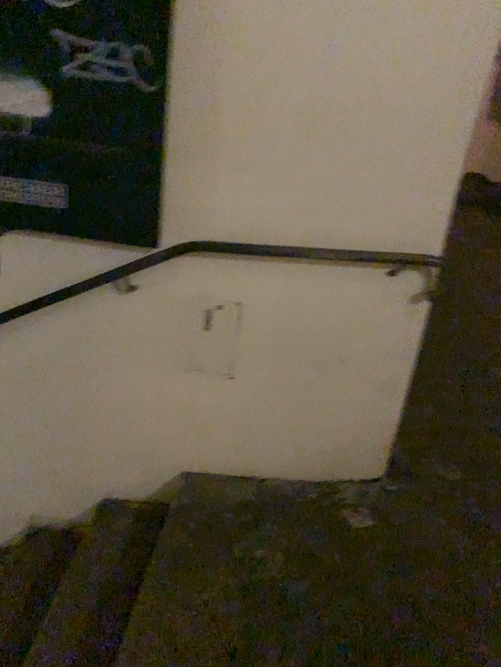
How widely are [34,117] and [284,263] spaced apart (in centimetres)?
82

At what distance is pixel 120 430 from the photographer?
2010 millimetres

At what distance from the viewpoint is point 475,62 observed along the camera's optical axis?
4.76 ft

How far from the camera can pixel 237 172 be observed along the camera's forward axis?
1.61m

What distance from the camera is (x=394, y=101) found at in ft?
4.90

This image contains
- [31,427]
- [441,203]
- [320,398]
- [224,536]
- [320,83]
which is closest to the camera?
[320,83]

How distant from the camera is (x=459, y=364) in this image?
2988 mm

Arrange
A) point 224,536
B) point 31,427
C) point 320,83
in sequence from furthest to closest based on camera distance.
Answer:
point 31,427, point 224,536, point 320,83

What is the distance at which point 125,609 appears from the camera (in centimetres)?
166

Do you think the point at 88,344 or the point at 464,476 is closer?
the point at 88,344

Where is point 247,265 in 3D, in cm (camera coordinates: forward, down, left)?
(173, -19, 1)

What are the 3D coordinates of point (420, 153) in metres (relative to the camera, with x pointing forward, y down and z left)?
(1.55, -0.49, -0.48)

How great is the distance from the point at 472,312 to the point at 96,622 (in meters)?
3.10

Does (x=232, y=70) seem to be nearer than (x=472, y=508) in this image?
Yes

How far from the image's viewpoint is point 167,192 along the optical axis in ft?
5.25

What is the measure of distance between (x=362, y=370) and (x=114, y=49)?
3.96 feet

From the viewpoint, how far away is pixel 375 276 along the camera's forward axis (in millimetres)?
1718

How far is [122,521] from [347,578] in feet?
2.71

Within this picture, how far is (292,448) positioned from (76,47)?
142 cm

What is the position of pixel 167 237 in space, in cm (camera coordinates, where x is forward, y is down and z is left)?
(168, -27, 25)

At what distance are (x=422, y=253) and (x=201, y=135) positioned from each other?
2.45 feet

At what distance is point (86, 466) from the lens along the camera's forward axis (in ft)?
6.88

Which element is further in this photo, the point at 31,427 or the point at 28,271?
the point at 31,427
